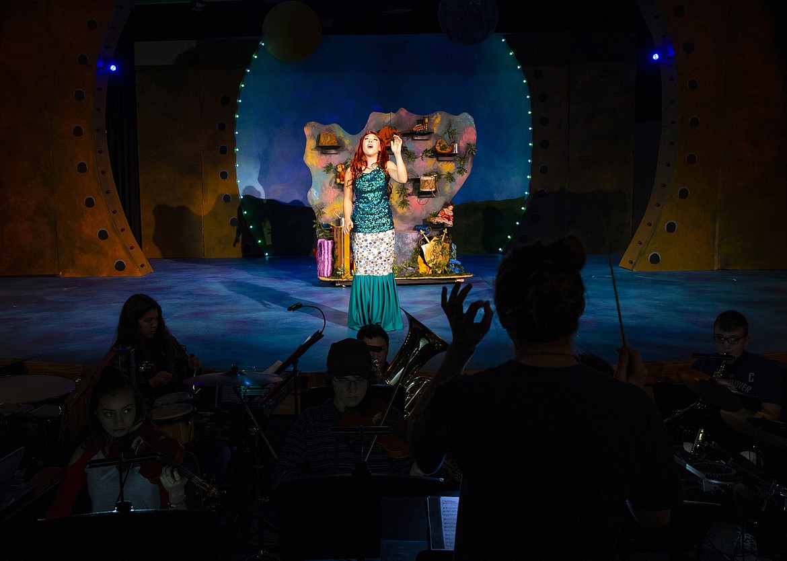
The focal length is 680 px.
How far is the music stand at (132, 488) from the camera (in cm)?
238.9
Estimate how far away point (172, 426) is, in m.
3.566
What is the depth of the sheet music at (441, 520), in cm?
205.7
